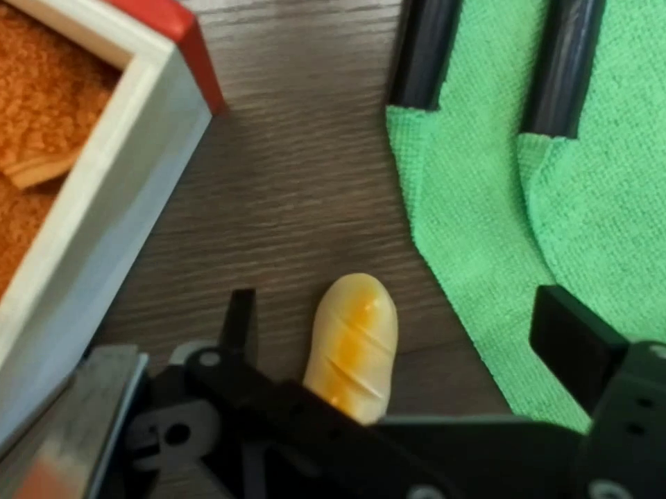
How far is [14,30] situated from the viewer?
0.376ft

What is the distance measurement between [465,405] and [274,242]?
10.0cm

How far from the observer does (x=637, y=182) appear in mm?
190

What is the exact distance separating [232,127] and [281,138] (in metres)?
0.018

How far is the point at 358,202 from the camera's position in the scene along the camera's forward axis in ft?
0.621

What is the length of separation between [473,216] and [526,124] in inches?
1.43

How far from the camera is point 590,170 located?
188 mm

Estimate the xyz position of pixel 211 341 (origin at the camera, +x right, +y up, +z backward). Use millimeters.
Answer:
(-47, -35, -194)

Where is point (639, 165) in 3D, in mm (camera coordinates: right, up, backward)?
(111, 30, -189)

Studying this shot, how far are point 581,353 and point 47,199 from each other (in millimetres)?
143

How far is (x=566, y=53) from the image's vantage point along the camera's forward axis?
0.172m

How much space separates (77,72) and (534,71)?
144 mm

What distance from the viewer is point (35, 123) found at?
0.115 metres

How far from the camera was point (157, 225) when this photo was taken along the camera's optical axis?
0.610ft

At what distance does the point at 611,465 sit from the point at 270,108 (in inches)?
5.84

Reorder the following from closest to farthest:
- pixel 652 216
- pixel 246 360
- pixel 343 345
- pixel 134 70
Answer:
pixel 134 70
pixel 246 360
pixel 343 345
pixel 652 216

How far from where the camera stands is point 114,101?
0.094m

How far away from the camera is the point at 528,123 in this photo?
180mm

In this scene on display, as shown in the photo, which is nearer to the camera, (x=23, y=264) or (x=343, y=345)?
(x=23, y=264)

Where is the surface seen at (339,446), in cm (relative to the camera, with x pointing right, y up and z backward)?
(0.1, -3.1, -8.1)

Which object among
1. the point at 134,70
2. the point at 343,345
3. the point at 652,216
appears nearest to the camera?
the point at 134,70

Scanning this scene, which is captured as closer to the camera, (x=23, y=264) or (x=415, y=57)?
(x=23, y=264)

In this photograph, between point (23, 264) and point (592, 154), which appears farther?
point (592, 154)
